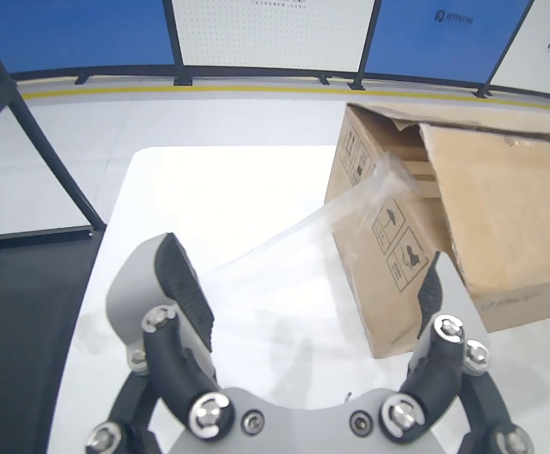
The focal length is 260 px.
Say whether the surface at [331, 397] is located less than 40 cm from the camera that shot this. Yes
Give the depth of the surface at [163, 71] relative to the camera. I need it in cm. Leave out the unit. 215.0
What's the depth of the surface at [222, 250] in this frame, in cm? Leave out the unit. 35.4
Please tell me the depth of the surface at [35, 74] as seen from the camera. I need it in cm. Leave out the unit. 204.3
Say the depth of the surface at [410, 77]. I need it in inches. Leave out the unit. 93.3
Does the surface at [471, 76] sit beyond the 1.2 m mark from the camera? Yes
